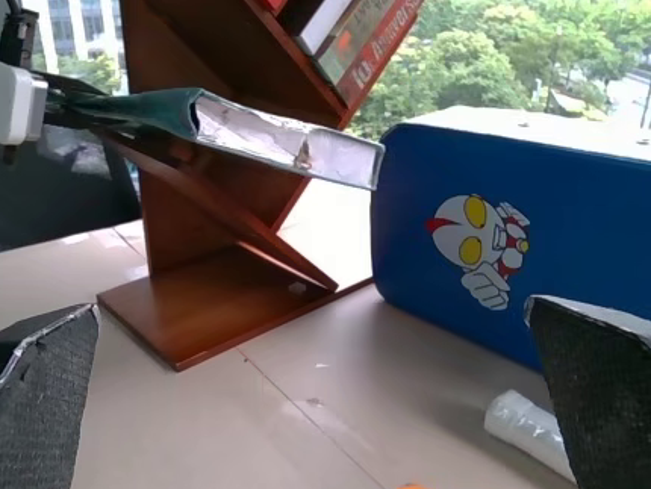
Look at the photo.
- Need depth of point 460,270 from the camera. Reply in plain English.
- The depth of point 460,270 is 45cm.
- Need depth of point 577,140 from the camera. Reply in plain English.
- The depth of point 577,140 is 41cm.
- Need depth of point 403,302 from the camera. Reply in plain English.
- The depth of point 403,302 is 50cm.
- Need depth of point 82,336 from the camera. Reply in plain English.
- The depth of point 82,336 is 9cm.
- Need depth of point 321,18 from the camera. Reply in plain English.
- The depth of point 321,18 is 43cm.
- Need depth of point 8,147 from the camera. Reply in plain English.
- The depth of point 8,147 is 36cm.
